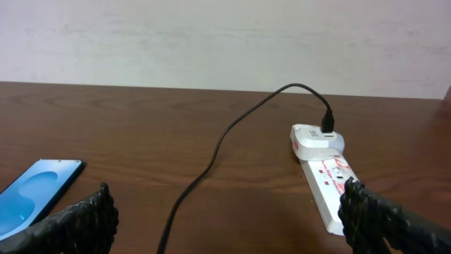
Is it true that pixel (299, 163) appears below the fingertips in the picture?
no

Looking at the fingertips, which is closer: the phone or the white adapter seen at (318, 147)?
the white adapter

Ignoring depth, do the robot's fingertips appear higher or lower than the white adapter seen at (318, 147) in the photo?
lower

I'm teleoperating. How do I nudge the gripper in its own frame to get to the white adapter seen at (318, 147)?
right: 13.5 cm, down: 9.2 cm, forward: 21.3 cm

